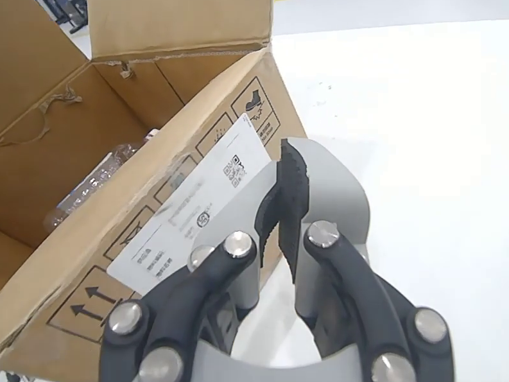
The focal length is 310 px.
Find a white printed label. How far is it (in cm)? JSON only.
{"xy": [160, 249], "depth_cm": 17.1}
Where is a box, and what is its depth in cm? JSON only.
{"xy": [3, 115], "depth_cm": 32.7}
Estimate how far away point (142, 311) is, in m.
0.071
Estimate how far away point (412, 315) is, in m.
0.073
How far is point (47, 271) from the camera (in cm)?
15.4
